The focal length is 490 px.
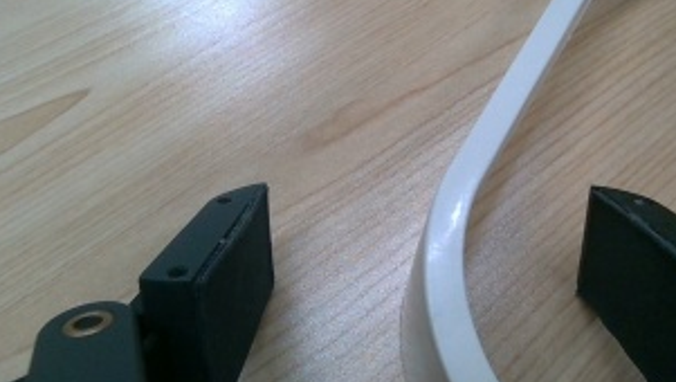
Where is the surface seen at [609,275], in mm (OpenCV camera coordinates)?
(46, 14, 79)

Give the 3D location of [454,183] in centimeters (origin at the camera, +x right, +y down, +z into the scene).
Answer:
(2.0, -0.1, 8.3)

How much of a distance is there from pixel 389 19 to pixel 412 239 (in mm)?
72

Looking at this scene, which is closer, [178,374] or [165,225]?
[178,374]

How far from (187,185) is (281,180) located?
0.023 meters

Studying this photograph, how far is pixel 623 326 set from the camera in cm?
7.6

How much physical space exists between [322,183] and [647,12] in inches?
4.47

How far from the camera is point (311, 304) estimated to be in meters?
0.105

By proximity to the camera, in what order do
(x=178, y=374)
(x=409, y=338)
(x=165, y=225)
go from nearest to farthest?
(x=178, y=374), (x=409, y=338), (x=165, y=225)

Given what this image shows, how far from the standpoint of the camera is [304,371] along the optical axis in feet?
0.322

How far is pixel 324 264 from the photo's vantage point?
0.357ft

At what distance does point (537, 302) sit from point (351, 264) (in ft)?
0.134

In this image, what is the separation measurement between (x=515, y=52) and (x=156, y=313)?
0.381 ft

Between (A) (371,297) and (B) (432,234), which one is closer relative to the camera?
(B) (432,234)

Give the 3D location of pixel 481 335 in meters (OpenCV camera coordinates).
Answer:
(0.030, 0.030, 0.098)

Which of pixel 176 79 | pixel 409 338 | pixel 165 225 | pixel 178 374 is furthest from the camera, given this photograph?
pixel 176 79

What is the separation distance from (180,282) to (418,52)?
0.327 ft

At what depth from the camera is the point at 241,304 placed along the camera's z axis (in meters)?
0.079

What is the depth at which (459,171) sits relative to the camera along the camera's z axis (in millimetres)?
84

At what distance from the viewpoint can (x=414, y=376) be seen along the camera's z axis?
8.9 centimetres

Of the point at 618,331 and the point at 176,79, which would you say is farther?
the point at 176,79

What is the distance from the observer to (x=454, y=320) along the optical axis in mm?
73

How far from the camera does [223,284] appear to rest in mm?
72
